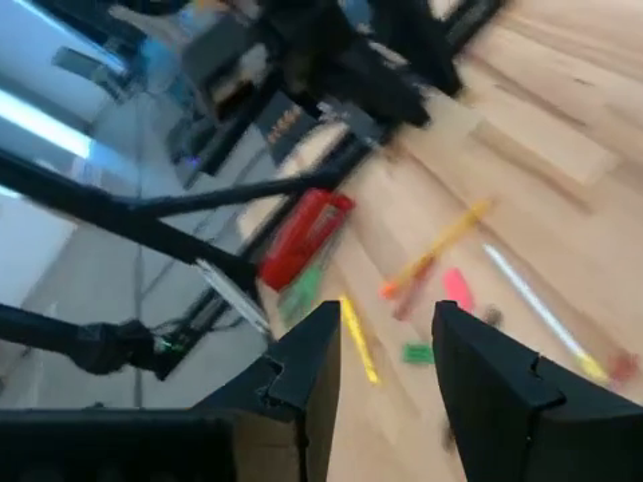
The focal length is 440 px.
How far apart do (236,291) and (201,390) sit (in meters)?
1.789

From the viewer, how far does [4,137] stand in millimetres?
4961

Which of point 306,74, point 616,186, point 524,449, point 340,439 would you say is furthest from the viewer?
point 340,439

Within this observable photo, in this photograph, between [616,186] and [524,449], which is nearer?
[524,449]

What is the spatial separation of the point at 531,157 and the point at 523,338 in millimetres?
206

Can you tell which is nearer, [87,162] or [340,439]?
[340,439]

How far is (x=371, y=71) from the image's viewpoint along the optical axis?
0.710 ft

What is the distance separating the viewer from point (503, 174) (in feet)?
1.608

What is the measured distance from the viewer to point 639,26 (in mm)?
445

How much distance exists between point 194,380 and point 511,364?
249.7 centimetres

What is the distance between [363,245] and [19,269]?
5690 millimetres

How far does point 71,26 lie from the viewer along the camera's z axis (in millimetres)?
5051

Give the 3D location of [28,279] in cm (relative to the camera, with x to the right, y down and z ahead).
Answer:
(-336.0, 44.1, 518.7)

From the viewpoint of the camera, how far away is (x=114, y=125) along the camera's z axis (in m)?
5.339

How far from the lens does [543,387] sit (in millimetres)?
62

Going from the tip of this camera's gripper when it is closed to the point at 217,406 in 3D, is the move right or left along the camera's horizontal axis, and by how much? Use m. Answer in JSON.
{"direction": "left", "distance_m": 0.032}

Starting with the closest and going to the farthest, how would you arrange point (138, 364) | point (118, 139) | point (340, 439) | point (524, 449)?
point (524, 449) → point (340, 439) → point (138, 364) → point (118, 139)

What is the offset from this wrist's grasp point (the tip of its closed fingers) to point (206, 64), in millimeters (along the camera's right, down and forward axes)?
(-73, -105, 106)

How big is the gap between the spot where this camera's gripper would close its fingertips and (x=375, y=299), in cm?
44.8

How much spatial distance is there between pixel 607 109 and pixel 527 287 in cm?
20.7

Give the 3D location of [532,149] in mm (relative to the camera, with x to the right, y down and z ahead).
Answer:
(240, -104, 477)

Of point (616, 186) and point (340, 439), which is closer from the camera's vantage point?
point (616, 186)

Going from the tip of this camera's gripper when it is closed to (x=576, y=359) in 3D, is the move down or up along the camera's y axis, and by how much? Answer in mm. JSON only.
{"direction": "down", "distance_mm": 83}

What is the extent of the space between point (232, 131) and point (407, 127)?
1.574 ft

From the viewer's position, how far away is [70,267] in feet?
16.954

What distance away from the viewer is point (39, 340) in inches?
28.89

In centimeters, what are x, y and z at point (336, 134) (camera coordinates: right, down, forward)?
(2.8, -18.5, 75.7)
